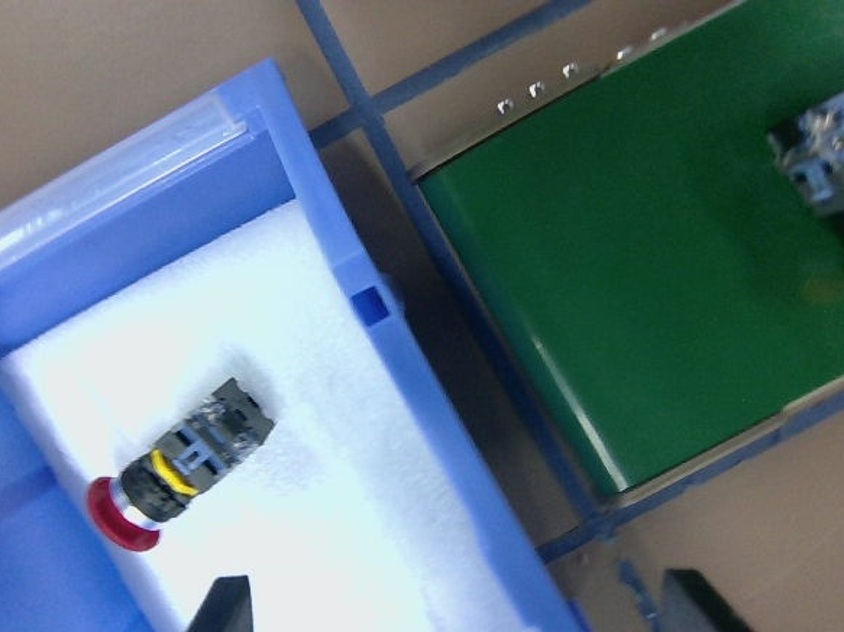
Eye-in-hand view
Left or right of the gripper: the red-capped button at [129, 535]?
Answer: Left
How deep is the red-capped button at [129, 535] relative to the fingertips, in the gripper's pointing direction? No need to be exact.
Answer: 5 inches
